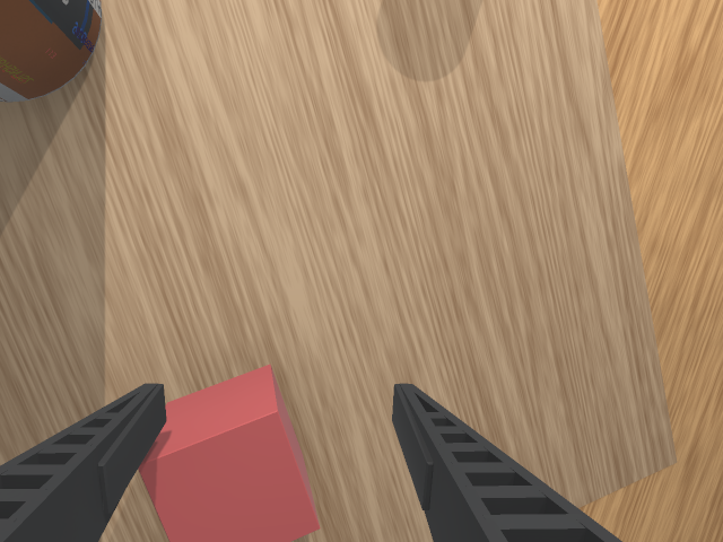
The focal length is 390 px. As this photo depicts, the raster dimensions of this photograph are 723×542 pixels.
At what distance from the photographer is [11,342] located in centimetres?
14.5

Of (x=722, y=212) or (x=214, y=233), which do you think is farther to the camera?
(x=722, y=212)

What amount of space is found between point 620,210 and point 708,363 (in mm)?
112

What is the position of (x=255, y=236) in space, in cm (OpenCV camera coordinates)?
(-4.8, -1.5, 17.0)

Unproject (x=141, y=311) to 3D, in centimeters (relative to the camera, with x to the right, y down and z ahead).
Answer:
(-9.6, 1.8, 15.9)

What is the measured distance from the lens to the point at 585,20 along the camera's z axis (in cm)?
20.6

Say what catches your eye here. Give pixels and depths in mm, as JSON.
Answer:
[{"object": "cube", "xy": [231, 466], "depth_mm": 128}]

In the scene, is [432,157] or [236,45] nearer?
[236,45]

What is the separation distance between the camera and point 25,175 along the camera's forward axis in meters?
0.14

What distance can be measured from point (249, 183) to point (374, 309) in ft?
0.27

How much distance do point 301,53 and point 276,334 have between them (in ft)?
0.41

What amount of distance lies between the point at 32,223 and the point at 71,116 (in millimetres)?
46

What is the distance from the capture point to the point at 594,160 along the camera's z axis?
0.708 feet

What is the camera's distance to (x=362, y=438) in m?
0.19

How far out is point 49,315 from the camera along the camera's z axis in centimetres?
14.9

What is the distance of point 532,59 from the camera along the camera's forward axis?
0.657 ft

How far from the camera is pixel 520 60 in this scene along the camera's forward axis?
0.20 meters
